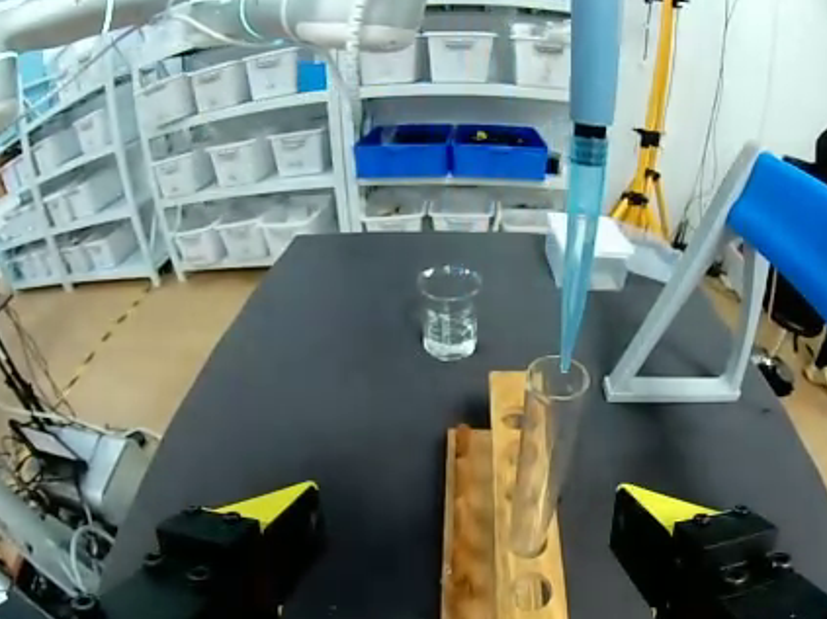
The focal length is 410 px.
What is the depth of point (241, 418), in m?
0.37
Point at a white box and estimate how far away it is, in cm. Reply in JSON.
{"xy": [458, 53], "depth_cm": 139.8}
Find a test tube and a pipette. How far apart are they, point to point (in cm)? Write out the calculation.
Test tube: at (554, 391), depth ≈ 13.3 cm
Pipette: at (603, 53), depth ≈ 6.7 cm
Difference across the image ≈ 7.6 cm
Depth difference = 13.3 − 6.7 = 6.6 cm
Straight-line distance = √(difference across the image² + depth difference²) = √(7.6² + 6.6²) = 10.1 cm
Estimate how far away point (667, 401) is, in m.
0.40
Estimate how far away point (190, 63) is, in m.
1.60
